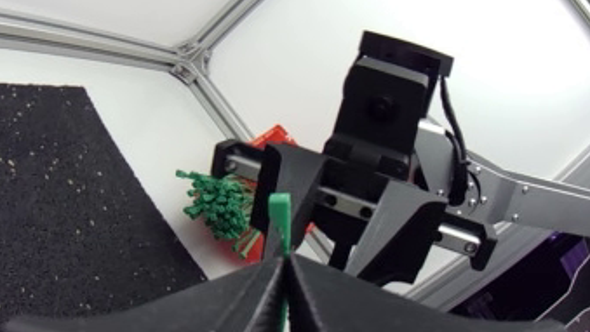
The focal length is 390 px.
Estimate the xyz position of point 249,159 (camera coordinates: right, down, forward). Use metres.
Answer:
(-0.026, -0.004, 0.223)

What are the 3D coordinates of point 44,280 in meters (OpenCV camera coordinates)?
(-0.208, 0.097, 0.272)

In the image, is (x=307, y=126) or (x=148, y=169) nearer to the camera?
(x=148, y=169)

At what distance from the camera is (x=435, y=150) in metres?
0.288

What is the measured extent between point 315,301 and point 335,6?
781 mm

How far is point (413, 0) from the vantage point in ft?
2.347

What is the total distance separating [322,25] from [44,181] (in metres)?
0.614

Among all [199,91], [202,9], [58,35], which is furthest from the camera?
[199,91]

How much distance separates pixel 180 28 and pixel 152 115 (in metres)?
0.245

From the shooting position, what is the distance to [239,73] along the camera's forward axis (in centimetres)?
83.5

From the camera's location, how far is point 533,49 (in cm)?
65.8

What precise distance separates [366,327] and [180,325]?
0.087ft

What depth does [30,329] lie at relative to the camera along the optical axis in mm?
36

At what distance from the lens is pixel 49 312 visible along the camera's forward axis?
25.7 centimetres

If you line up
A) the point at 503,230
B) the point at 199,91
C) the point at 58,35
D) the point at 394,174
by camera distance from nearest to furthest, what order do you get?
the point at 394,174 < the point at 58,35 < the point at 503,230 < the point at 199,91

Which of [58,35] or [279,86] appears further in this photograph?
[279,86]

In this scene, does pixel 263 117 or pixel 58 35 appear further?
pixel 263 117

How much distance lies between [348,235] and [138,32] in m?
0.640

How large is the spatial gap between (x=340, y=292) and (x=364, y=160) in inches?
5.29

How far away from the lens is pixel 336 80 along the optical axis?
30.66 inches

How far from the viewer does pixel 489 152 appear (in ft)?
2.325

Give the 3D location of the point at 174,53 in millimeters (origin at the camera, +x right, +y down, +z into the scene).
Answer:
(-256, -242, 793)

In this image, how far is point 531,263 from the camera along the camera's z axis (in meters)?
1.779
